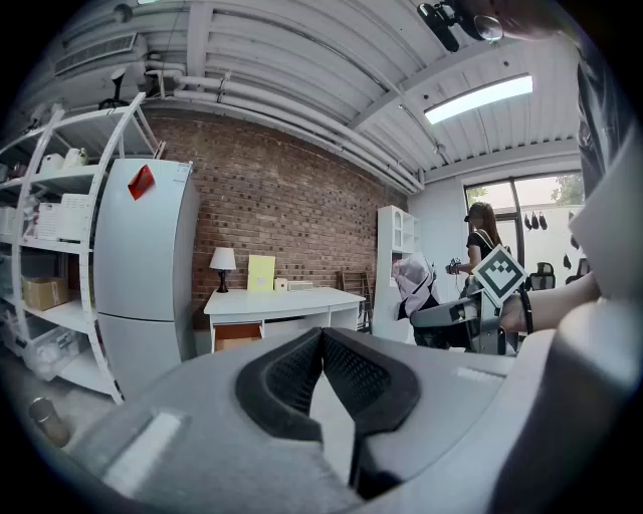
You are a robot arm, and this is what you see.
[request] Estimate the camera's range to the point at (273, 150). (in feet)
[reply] 4.8 feet.
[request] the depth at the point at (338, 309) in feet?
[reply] 3.9 feet.
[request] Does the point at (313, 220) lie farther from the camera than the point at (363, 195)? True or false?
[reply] False.
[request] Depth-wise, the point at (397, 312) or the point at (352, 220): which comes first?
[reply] The point at (397, 312).
